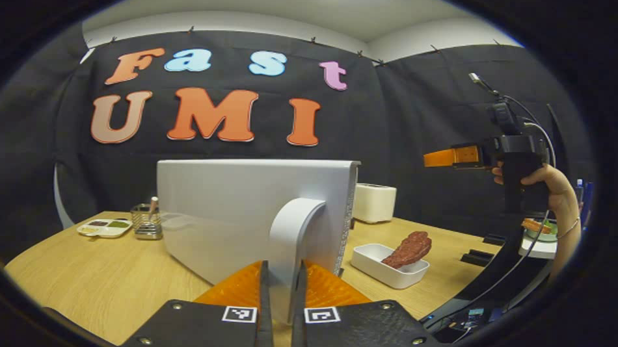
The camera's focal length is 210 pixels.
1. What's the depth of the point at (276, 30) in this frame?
~123.2 centimeters
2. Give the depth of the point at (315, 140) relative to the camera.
~98.0 centimeters
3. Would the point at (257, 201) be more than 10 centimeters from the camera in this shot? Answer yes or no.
Yes
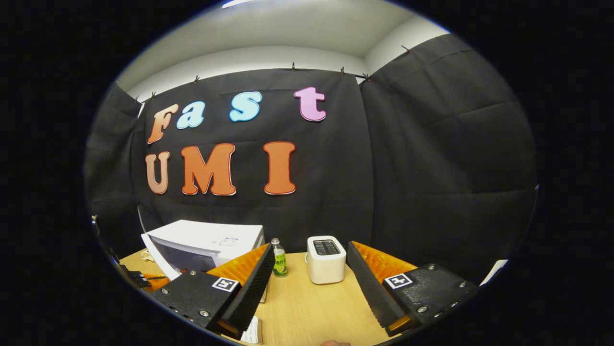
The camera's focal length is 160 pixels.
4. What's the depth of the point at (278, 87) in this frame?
~82.2 centimeters
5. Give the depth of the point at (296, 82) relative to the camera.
~84.6 centimeters
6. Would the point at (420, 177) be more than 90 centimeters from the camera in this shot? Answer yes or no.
No
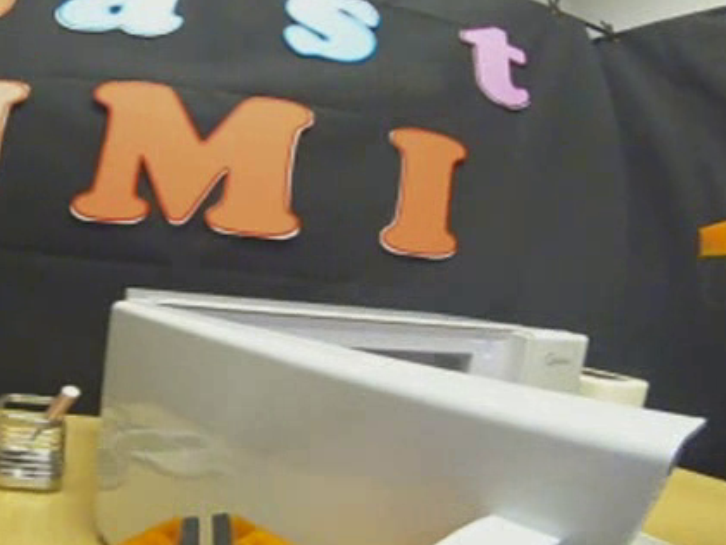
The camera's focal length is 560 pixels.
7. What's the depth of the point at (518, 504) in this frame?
~13.0 centimeters
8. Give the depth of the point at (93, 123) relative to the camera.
~78.9 centimeters
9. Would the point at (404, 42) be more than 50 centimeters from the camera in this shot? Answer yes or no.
Yes
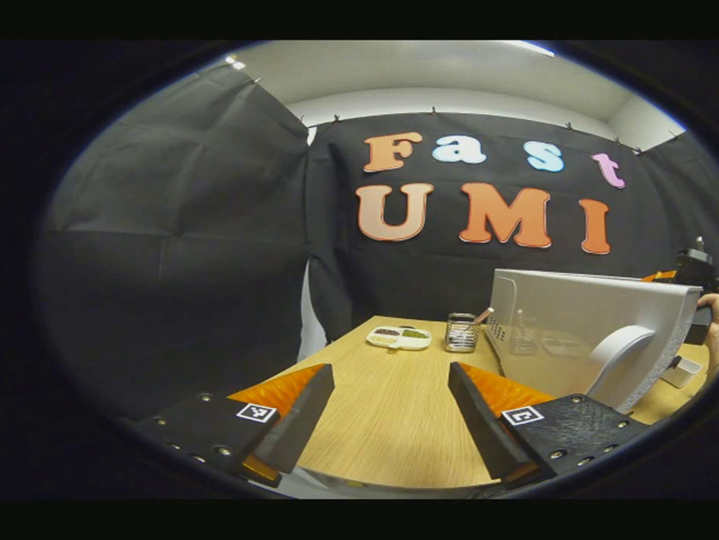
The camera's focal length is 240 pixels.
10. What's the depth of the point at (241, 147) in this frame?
~76.1 centimeters
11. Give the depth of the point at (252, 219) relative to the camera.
~84.5 centimeters
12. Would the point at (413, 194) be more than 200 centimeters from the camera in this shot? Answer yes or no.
No
